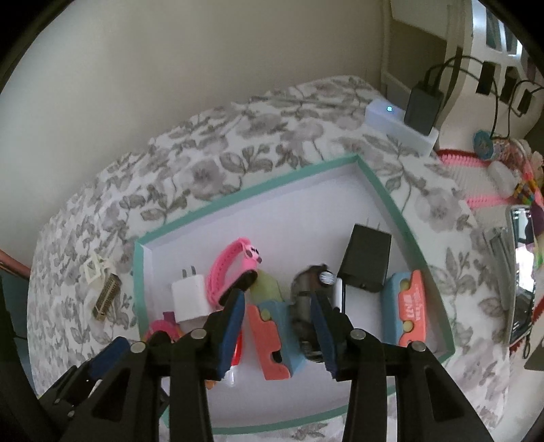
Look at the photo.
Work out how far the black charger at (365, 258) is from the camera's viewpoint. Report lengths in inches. 6.5 inches
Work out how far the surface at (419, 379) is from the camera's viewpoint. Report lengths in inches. 1.8 inches
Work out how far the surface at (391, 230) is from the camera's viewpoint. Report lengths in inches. 7.8 inches
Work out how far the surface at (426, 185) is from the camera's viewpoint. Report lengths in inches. 8.3 inches
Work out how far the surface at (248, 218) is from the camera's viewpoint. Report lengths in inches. 9.3 inches
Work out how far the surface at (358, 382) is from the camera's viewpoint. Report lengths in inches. 2.0 inches
